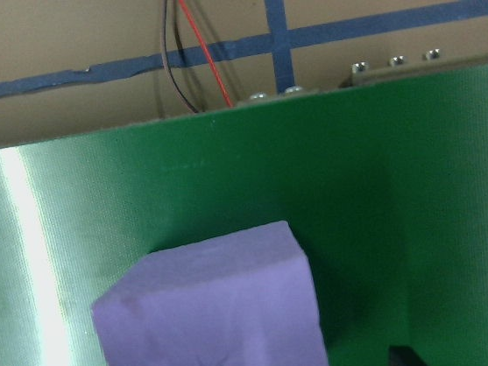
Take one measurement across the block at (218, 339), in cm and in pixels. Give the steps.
Real size ≈ 6.2 cm
Edge pixels: (108, 363), (318, 319)
Size in the image = √((318 - 108)² + (363 - 319)²) = 215 px
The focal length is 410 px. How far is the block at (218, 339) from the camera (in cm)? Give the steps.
Depth = focal length × real size / size in the image = 410 × 6.2 / 215 = 11.8 cm
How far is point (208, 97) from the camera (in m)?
0.226
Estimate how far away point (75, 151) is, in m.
0.163
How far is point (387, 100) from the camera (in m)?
0.152
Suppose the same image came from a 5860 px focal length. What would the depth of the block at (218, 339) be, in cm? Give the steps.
Depth = focal length × real size / size in the image = 5860 × 6.2 / 215 = 169.0 cm
